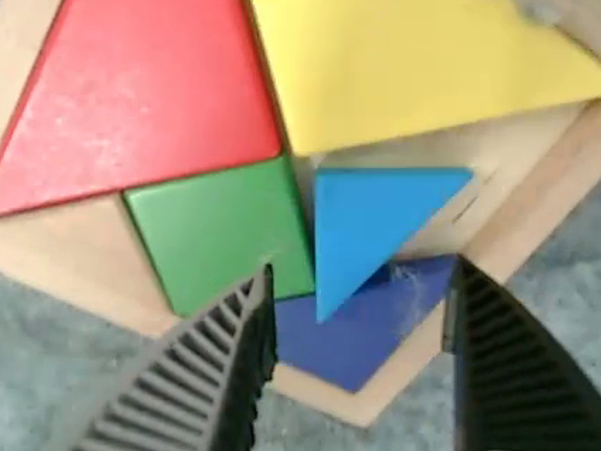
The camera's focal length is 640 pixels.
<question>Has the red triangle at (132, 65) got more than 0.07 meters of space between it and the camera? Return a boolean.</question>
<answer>true</answer>
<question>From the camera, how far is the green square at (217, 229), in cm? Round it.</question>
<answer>15 centimeters</answer>
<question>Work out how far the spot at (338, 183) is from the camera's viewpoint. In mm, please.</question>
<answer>138 millimeters</answer>
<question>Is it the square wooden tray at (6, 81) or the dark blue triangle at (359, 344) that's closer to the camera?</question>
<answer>the square wooden tray</answer>
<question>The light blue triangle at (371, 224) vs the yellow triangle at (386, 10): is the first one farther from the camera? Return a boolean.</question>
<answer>true</answer>
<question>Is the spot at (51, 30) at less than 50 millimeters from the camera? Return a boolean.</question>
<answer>false</answer>
